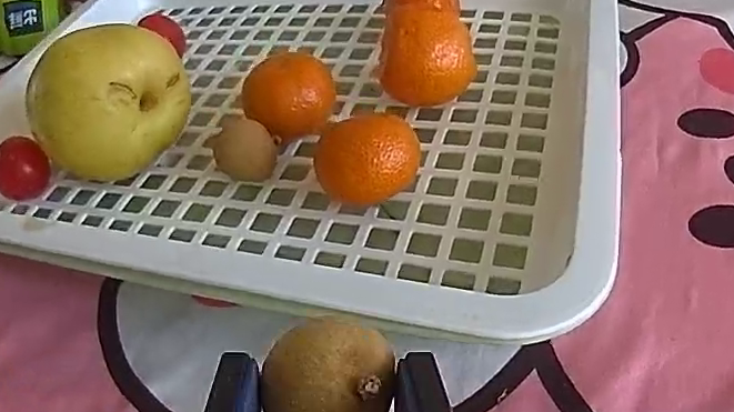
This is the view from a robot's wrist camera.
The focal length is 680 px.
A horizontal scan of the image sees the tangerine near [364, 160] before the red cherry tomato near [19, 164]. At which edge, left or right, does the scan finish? Left
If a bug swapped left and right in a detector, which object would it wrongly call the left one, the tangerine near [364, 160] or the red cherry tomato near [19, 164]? The tangerine
